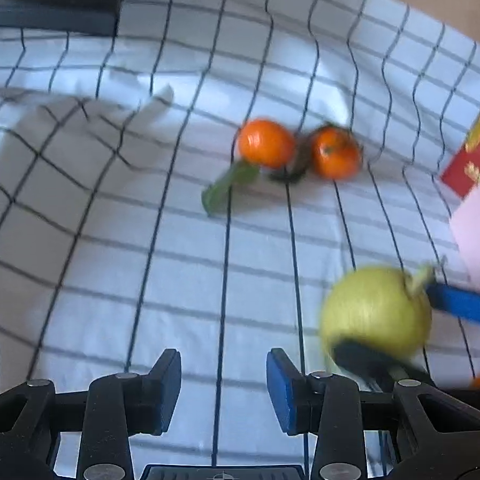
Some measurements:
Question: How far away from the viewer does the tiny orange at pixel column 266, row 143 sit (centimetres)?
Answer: 30

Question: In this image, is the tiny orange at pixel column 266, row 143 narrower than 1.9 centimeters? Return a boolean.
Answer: false

